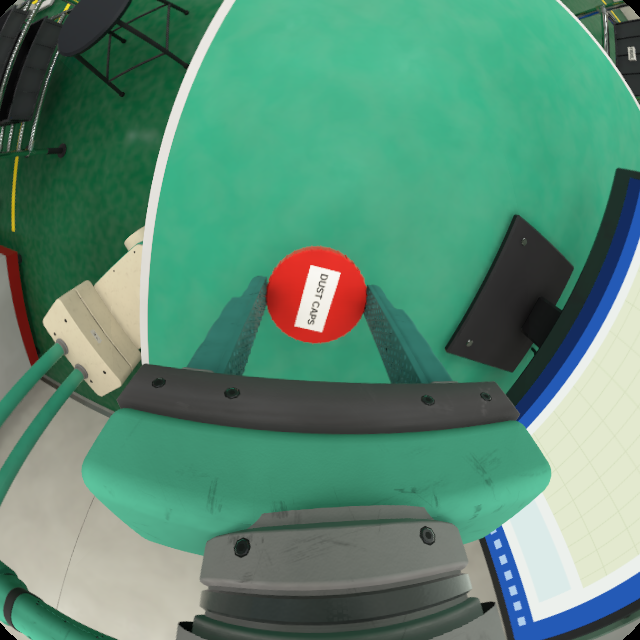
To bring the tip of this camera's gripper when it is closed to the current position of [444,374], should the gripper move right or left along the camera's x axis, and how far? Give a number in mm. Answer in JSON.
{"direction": "right", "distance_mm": 57}

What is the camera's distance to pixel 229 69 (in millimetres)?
166

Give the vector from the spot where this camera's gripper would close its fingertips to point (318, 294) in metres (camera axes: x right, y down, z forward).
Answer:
(0.002, 0.001, -0.013)

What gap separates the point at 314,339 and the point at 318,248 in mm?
72

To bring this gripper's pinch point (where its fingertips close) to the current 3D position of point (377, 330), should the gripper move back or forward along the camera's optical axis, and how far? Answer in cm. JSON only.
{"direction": "back", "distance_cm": 4.1}

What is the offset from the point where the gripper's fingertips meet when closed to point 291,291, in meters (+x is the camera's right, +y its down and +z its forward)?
(-0.018, -0.001, -0.014)

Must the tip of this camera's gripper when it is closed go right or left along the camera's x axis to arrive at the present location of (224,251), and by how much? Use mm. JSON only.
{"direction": "left", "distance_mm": 97}

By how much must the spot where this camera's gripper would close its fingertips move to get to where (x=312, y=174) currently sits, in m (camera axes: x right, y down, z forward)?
(-0.004, -0.118, 0.019)

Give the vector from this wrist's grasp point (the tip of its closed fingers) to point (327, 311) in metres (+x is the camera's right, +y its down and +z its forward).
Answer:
(0.009, 0.014, -0.006)

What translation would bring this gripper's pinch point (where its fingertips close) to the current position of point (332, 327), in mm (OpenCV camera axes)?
(13, 26, 0)

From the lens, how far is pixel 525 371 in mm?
248

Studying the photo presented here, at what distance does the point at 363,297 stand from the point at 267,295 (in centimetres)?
7.2

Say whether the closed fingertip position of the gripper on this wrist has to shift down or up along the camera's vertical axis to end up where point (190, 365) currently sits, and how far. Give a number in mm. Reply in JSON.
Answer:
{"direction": "down", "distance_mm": 38}

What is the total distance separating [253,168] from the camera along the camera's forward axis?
220mm

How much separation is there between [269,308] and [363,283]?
7.3cm

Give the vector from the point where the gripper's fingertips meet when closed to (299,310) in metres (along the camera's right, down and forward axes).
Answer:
(-0.013, 0.013, -0.008)

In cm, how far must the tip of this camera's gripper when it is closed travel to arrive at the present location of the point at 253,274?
9.8

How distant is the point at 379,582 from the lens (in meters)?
0.03

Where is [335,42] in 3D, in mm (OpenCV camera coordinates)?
(15, -269, 156)

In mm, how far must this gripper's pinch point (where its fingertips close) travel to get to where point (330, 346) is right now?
125
